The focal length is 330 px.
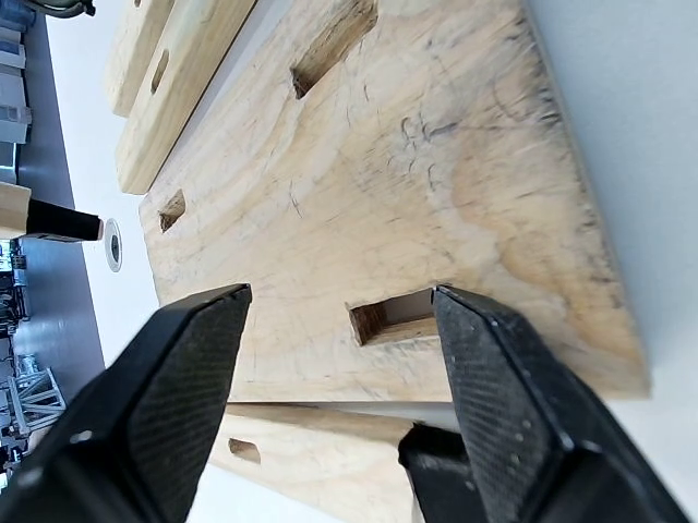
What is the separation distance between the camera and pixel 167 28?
6.27 inches

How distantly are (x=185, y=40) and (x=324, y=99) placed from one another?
0.08 meters

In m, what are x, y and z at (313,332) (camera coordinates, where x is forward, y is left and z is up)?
(0.128, 0.014, -0.021)

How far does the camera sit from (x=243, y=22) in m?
0.15

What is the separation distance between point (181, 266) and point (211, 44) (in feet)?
0.39

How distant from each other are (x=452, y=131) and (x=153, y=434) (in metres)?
0.10

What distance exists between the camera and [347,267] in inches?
4.53

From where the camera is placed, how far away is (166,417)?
0.215ft

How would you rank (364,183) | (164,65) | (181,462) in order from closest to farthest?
(181,462) < (364,183) < (164,65)

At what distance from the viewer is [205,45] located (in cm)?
14.7

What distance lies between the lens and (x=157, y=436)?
0.212 feet

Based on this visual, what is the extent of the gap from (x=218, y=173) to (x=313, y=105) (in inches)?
2.86

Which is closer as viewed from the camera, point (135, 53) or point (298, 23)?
point (298, 23)

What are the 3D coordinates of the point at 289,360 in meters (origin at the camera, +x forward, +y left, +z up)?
(0.138, 0.025, -0.034)

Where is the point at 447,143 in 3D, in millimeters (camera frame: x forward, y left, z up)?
(92, -28, 38)

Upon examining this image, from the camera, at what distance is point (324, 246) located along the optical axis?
12.1 centimetres

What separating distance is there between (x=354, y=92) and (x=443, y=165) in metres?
0.04

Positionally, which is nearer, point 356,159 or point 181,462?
point 181,462

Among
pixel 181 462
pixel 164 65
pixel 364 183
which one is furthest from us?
pixel 164 65

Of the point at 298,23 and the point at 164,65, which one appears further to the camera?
the point at 164,65

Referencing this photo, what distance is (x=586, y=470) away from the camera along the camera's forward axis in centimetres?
6.4

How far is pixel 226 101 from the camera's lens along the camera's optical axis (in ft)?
0.54

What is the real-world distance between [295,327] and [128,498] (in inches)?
3.06
